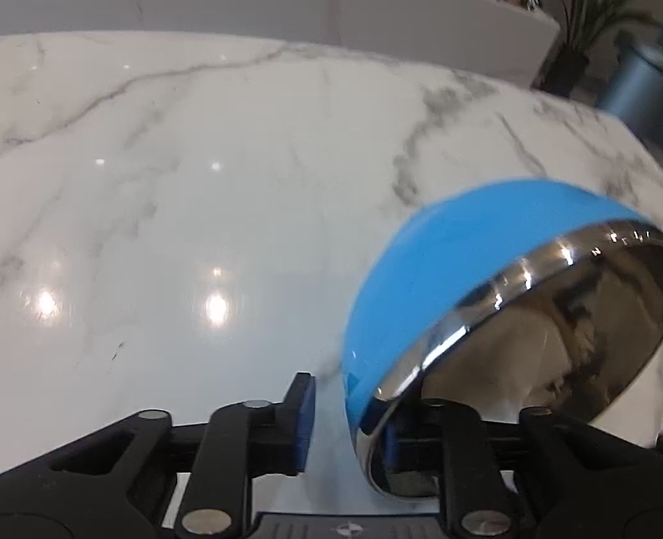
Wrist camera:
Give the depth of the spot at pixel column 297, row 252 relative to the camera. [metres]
0.242 m
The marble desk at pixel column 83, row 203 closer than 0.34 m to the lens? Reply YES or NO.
YES
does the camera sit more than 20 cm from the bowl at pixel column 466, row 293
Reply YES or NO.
NO
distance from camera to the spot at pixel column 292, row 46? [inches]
15.7 in
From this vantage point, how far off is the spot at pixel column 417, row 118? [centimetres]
36.8 cm
